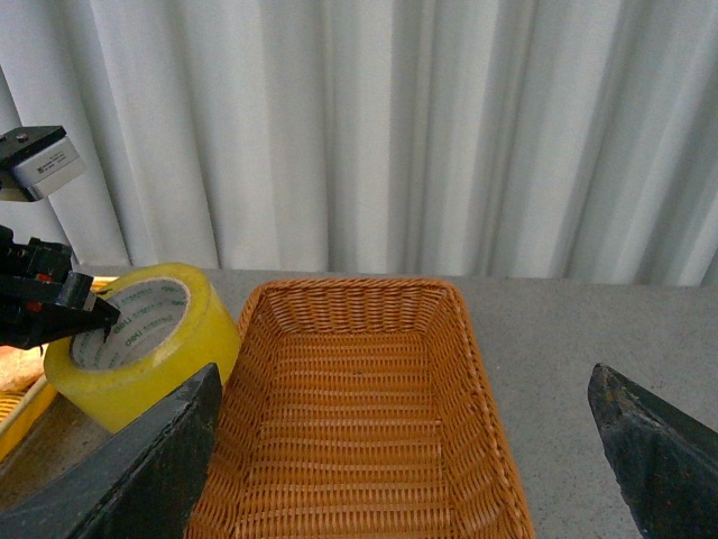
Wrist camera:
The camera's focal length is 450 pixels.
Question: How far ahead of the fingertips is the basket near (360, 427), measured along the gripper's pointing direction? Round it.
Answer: 22 cm

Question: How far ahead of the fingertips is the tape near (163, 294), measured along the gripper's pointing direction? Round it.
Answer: 21 cm

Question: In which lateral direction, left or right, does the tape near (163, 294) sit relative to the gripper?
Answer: Left

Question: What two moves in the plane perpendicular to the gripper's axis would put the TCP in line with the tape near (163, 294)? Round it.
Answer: Left by 16 cm / down by 11 cm

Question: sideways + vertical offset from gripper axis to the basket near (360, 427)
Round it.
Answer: Left by 1 cm / down by 27 cm

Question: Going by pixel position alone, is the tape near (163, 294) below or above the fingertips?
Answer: Above

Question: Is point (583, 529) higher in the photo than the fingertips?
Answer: No

